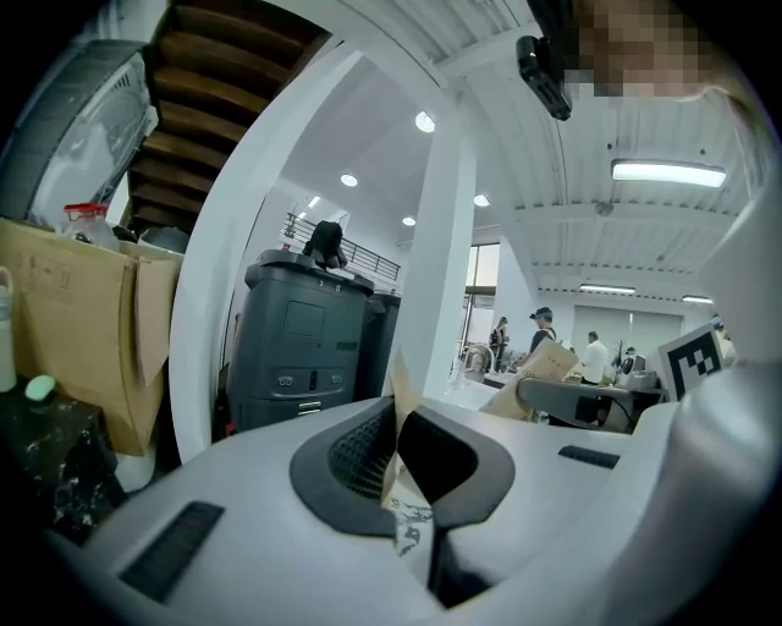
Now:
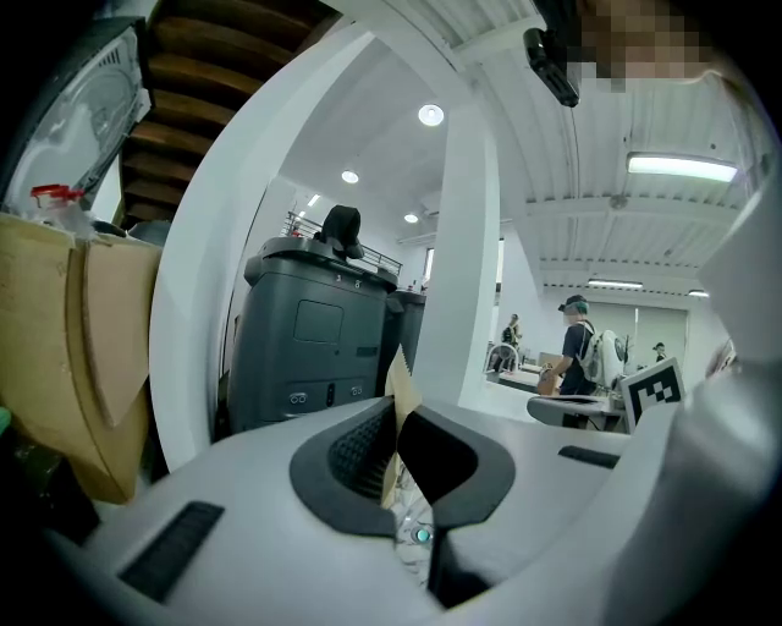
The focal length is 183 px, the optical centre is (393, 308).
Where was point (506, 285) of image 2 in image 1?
[500, 288]
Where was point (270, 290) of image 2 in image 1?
[265, 293]
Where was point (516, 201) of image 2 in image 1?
[504, 207]
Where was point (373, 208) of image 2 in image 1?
[372, 211]
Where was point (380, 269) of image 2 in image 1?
[357, 276]
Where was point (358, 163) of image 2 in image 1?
[357, 167]
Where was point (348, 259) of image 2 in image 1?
[328, 269]
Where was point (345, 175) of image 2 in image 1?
[344, 178]
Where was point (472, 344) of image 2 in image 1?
[435, 343]
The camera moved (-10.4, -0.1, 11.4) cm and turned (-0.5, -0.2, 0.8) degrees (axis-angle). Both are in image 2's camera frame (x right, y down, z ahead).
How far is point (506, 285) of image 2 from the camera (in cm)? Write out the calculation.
In image 1: (500, 288)
Lens distortion: too large to triangulate
Estimated depth ≈ 535.4 cm
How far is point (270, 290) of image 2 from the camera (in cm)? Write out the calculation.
In image 1: (265, 293)
Lens distortion: too large to triangulate
Estimated depth ≈ 48.2 cm
